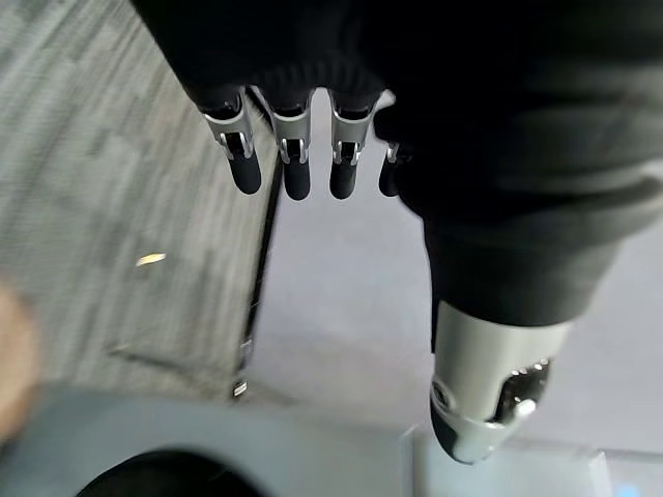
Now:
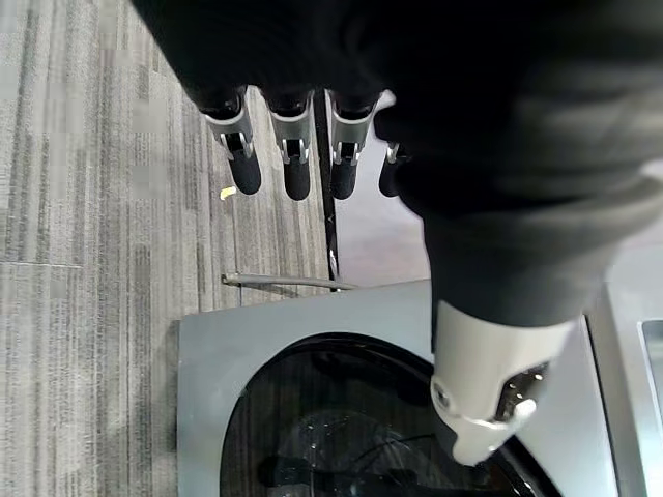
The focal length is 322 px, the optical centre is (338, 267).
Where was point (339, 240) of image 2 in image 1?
[259, 329]
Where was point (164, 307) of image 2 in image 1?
[27, 366]
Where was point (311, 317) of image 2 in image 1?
[180, 419]
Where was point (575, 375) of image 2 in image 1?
out of view
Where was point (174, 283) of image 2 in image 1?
[48, 342]
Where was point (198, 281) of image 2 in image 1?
[78, 345]
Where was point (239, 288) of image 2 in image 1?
[126, 361]
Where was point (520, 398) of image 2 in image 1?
on the gripper
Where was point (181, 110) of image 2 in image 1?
[132, 171]
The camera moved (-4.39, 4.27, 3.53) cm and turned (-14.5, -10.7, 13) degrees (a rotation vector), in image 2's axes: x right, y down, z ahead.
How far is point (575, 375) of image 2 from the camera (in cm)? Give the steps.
Match in image 1: out of view, so can't triangulate
Depth by eye ≈ 27.4 cm
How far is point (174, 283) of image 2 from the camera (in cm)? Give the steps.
Match in image 1: (48, 342)
Lens distortion: small
Without the rotation = (48, 342) rotated by (14.5, 10.7, -13) degrees = (162, 302)
Parallax in y = 302 − 283 = 19 px
Pixels from centre = 302 − 267 = 35 px
Depth = (focal length × move down − pixels from centre × move ahead) ÷ parallax = (322 × 4.27 − 35 × 3.53) ÷ 19 = (1374.94 − 123.55) ÷ 19 = 1251.39 ÷ 19 = 65.9 cm
